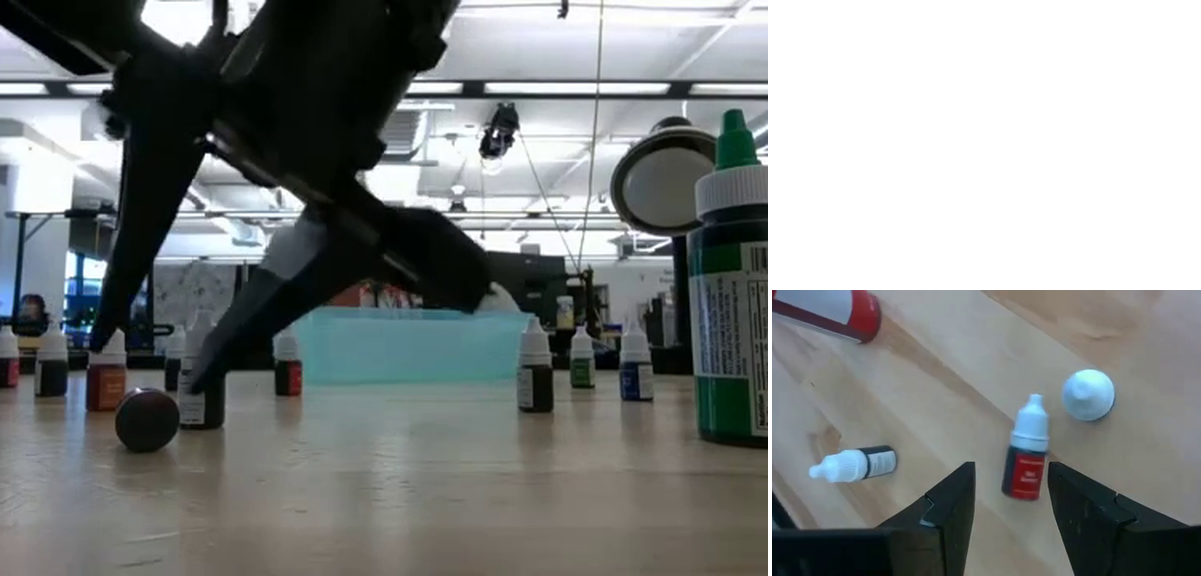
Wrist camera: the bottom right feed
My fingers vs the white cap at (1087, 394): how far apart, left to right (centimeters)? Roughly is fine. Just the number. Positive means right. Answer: +3
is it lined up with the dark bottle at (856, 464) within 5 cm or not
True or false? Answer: False.
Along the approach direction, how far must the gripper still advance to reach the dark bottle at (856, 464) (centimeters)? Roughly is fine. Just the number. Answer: 3
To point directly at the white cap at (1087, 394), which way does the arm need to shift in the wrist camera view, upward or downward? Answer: up
